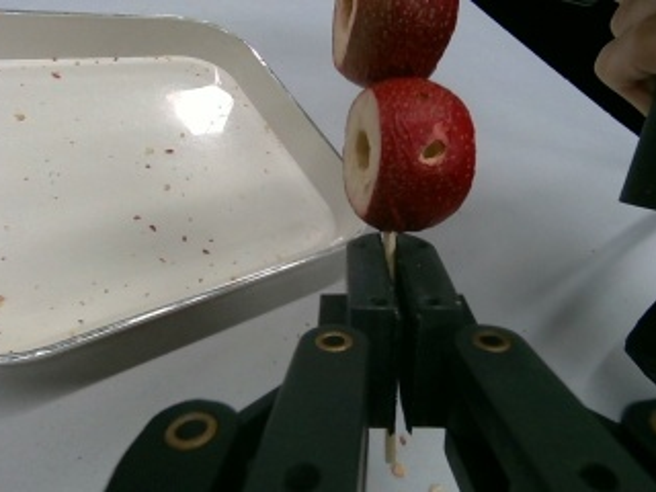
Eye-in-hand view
Question: Of pixel column 37, row 285 and pixel column 52, row 111, which has the smaller depth? Answer in a sentence.
Answer: Pixel column 37, row 285 is in front.

Question: At what distance from the camera does pixel column 404, row 160 appear? In inches, please. Tell me briefly.
Answer: Estimated at 3.0in.

Question: Give me the range from the camera to pixel column 56, row 372. In inches, please. Tell me briefly.
Answer: Depth: 4.8in.

Question: Which sits closer to the camera, pixel column 11, row 285 or pixel column 234, row 242, in this frame? Answer in a sentence.
Answer: Pixel column 11, row 285 is nearer the lens.

Question: Checking: how far is pixel column 622, row 372 from my camera right now? In inches, please. Tell me briefly.
Answer: 7.8in from the camera.

